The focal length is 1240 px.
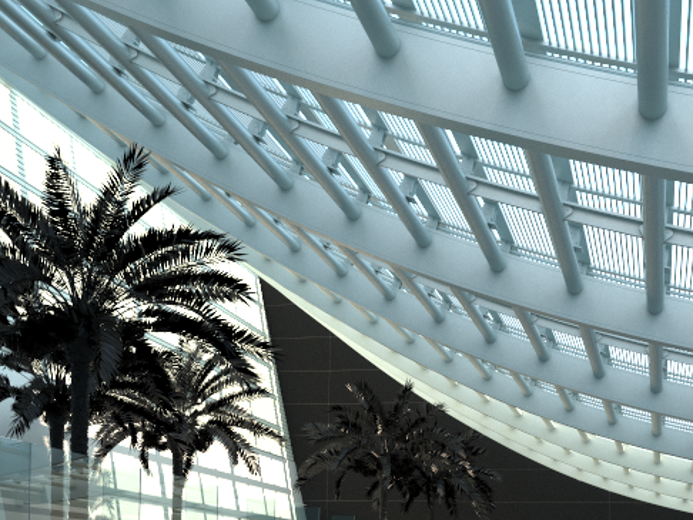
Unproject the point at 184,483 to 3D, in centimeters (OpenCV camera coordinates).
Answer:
(-225, 303, 1709)

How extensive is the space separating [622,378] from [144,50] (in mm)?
10312

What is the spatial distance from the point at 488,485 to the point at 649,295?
30641 mm

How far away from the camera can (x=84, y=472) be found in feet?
46.5

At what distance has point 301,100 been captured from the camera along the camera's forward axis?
13.0 metres

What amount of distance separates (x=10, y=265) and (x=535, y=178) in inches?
286

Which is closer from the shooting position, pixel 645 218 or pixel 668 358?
pixel 645 218

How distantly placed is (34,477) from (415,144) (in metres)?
5.18

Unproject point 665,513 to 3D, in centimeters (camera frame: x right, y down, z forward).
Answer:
(1136, 880, 4337)

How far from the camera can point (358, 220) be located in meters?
15.8

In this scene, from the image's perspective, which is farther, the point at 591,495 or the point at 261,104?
the point at 591,495

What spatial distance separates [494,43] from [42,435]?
836 inches

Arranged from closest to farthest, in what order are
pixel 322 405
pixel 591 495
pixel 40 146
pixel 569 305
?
pixel 569 305, pixel 40 146, pixel 591 495, pixel 322 405

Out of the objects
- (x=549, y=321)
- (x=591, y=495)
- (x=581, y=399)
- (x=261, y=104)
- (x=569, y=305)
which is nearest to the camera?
(x=261, y=104)

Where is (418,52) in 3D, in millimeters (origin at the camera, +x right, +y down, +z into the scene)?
(508, -1403, 9351)

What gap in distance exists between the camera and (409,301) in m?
21.7

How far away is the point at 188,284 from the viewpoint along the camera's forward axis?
56.4 feet

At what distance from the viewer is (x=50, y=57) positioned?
17332 mm

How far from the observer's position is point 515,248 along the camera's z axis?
1552 cm

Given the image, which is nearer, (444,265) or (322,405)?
(444,265)

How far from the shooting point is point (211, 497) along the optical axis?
59.3 feet

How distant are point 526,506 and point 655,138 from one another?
3739cm

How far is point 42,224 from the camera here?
15034 millimetres
